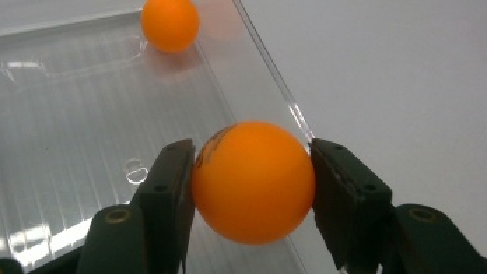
<question>Give a pixel on an orange ball, and its distance along the optical axis in centimetres.</question>
<answer>251,182, 8.2cm</answer>
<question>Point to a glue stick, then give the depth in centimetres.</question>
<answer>no glue stick visible</answer>
